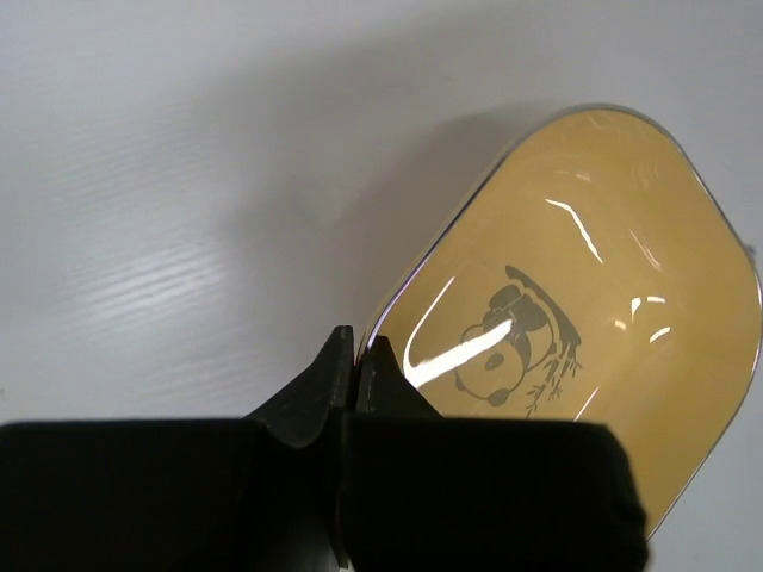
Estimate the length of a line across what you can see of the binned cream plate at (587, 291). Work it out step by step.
True size ≈ 13.3 cm
Edge pixels: (463, 207), (738, 404)
Size in pixels = √((738 − 463)² + (404 − 207)²) = 338 px
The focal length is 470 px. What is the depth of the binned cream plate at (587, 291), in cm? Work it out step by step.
Depth = focal length × true size / size in pixels = 470 × 13.3 / 338 = 18.5 cm
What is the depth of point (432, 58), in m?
0.214
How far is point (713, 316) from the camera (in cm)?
18.7
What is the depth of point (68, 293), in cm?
20.2
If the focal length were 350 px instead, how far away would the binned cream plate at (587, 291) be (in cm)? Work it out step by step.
Depth = focal length × true size / size in pixels = 350 × 13.3 / 338 = 13.8 cm
